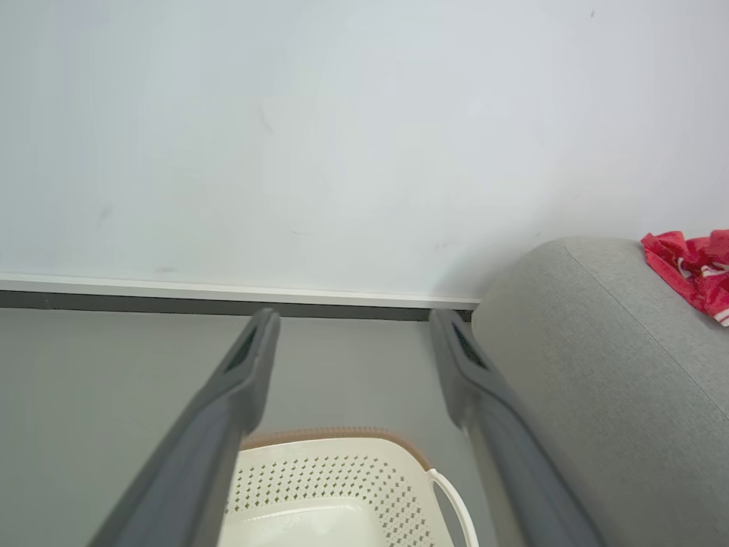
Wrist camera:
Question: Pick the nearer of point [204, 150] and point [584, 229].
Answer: It's point [204, 150].

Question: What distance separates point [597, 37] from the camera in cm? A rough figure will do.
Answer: It's about 53 cm away.

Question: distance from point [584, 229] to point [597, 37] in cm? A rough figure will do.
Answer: roughly 37 cm

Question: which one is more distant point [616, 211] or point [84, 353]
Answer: Point [616, 211] is further.

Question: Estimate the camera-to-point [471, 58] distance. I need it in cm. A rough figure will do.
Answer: It's about 51 cm away.

